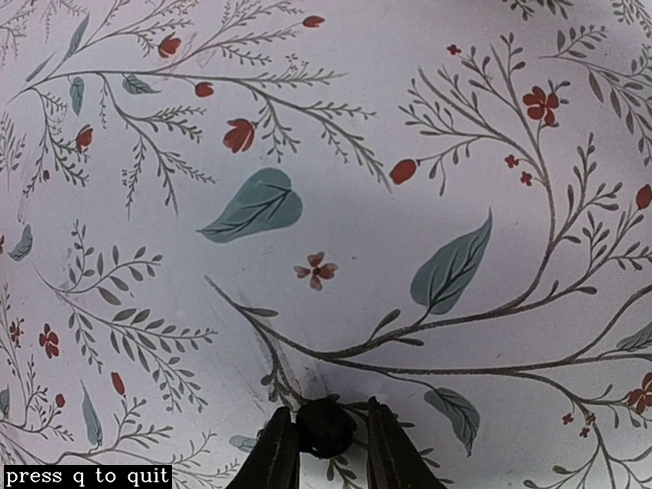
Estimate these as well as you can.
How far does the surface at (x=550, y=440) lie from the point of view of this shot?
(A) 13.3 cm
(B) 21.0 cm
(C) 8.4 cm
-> (C)
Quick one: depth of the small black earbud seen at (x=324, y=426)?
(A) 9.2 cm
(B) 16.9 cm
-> (A)
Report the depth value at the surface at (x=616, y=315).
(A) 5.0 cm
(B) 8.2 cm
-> (B)
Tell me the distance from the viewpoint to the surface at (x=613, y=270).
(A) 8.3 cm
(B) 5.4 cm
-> (A)
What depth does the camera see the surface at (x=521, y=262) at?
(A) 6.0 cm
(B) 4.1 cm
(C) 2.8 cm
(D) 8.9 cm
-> (D)
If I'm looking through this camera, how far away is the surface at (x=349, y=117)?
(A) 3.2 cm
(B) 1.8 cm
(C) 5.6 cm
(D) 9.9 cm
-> (D)
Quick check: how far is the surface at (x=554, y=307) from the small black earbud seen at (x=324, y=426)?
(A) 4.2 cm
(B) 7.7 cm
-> (B)
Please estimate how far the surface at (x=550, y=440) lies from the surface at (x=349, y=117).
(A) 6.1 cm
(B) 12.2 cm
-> (B)
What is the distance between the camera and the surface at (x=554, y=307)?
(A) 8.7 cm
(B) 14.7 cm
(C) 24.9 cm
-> (A)
